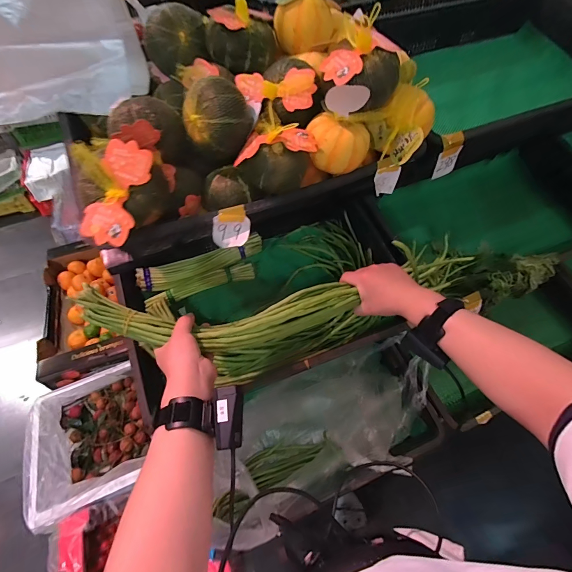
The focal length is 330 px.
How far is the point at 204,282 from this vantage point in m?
0.77

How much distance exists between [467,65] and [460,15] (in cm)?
30.8

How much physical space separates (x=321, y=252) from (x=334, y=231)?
89 mm

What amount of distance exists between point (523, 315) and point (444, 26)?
3.379 feet

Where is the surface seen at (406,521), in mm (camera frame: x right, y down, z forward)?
(483, 947, 1313)

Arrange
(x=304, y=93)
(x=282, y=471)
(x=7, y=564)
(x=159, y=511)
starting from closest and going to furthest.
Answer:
(x=159, y=511) < (x=304, y=93) < (x=282, y=471) < (x=7, y=564)

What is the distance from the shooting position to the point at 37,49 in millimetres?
521

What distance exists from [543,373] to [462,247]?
642 mm

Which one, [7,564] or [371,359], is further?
[7,564]

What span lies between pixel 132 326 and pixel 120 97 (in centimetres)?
39.5

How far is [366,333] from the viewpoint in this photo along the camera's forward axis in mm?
727

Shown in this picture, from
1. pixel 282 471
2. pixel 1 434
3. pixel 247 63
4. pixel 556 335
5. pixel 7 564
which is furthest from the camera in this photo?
pixel 1 434

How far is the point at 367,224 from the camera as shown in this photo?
82.1 cm

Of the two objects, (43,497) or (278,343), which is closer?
(278,343)

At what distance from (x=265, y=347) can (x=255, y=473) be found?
358mm

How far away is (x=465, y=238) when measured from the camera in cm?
93.7

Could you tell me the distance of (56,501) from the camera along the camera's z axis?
852 millimetres

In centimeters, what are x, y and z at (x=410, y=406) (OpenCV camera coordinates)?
(32.3, 31.3, 84.7)

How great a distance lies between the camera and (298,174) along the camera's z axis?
50.6 cm

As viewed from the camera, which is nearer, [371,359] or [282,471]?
[282,471]

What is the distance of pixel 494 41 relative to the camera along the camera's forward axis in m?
0.92

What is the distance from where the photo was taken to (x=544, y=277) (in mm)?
746

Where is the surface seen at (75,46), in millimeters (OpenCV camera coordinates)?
(-341, -388, 529)
